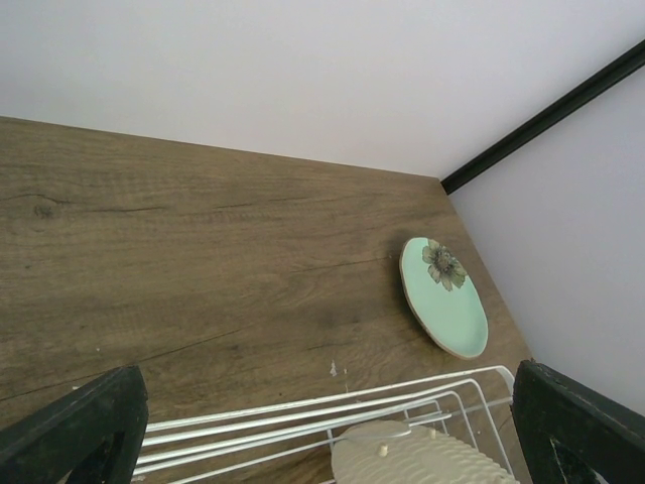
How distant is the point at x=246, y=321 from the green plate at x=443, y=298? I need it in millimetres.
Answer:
355
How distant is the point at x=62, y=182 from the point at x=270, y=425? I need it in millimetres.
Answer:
276
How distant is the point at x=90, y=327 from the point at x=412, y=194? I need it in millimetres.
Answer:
587
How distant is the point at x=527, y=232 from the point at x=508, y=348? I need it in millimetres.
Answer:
245
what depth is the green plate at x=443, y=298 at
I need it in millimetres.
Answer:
622
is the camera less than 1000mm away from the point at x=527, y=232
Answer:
yep
